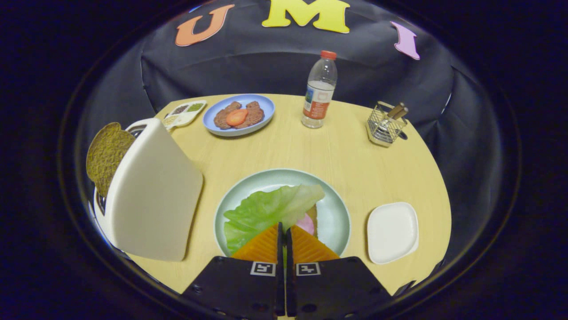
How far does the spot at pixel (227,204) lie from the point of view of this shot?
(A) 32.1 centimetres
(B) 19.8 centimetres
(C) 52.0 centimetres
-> (B)
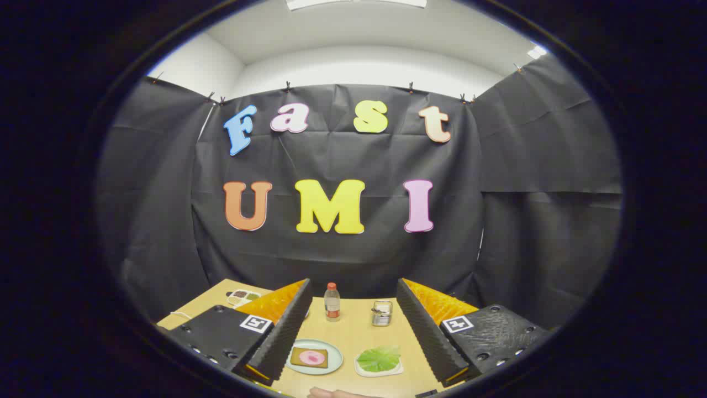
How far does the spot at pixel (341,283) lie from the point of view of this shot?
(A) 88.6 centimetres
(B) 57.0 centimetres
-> (A)
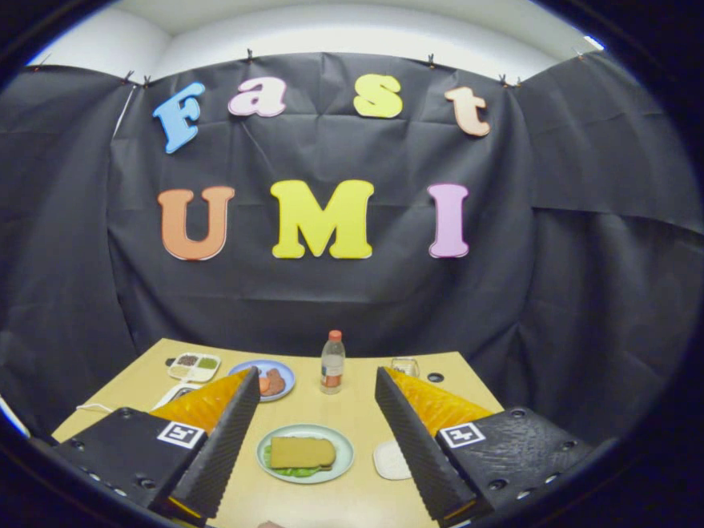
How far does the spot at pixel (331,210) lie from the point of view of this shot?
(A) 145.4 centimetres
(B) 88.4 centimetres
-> (B)
